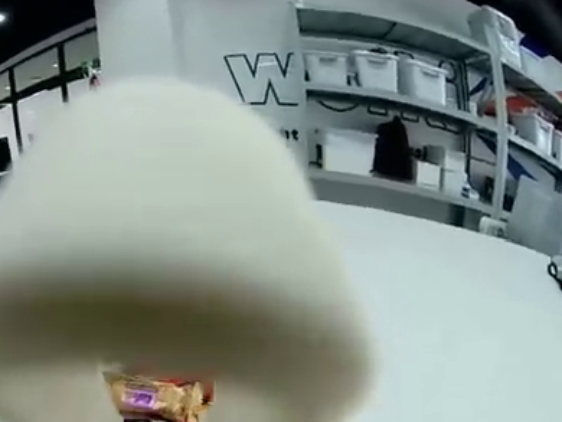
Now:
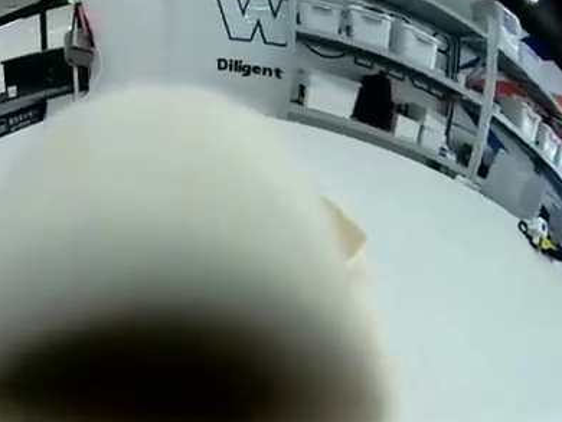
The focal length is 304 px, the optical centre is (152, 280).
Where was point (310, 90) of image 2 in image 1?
[327, 149]
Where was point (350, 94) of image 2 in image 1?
[368, 148]
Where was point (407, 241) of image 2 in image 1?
[406, 365]
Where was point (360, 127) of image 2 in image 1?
[382, 183]
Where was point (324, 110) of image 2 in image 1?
[344, 170]
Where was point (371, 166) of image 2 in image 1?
[383, 248]
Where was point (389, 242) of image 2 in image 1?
[381, 376]
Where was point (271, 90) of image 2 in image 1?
[290, 154]
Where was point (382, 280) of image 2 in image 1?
out of view
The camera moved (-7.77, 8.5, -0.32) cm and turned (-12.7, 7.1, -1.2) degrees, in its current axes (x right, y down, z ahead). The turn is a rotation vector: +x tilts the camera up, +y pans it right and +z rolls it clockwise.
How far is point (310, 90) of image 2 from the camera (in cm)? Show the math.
Match in image 1: (327, 149)
Lens distortion: too large to triangulate
Depth ≈ 144.2 cm
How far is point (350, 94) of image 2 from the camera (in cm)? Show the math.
Match in image 1: (368, 148)
Lens distortion: too large to triangulate
Depth ≈ 140.3 cm
